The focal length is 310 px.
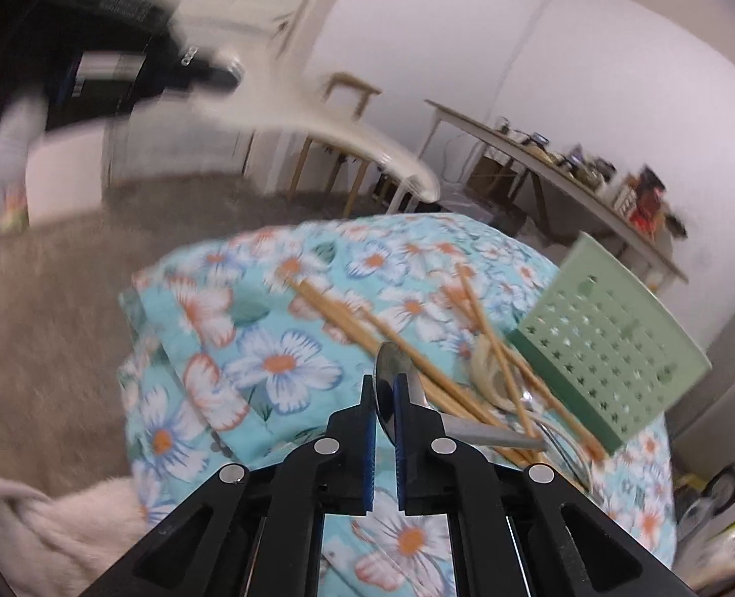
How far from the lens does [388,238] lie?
0.325 m

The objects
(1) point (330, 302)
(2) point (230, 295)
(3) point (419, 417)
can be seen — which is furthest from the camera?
(1) point (330, 302)

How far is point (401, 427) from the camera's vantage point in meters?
0.086

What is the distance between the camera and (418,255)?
31.6 cm

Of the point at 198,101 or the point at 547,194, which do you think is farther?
the point at 547,194

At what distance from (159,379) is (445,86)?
7.162 feet

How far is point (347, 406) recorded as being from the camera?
0.169 m

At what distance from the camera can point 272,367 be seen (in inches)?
6.77

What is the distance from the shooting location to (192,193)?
4.032ft

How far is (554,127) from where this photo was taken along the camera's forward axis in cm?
172.3

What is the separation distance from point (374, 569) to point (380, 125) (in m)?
1.892

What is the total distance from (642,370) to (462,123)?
3.725 feet

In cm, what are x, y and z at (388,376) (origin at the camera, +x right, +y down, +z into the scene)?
(0.8, 2.9, 11.5)

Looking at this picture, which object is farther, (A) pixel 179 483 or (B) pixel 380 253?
(B) pixel 380 253

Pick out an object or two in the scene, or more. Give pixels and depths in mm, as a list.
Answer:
- floral-covered table [279, 362]: 176 mm
- metal spoon [386, 367]: 119 mm
- green basket [609, 342]: 207 mm

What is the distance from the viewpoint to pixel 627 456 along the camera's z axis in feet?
0.684

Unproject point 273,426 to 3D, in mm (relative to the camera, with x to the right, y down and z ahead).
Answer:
(-49, 65, 145)

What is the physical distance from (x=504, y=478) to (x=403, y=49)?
187.2cm
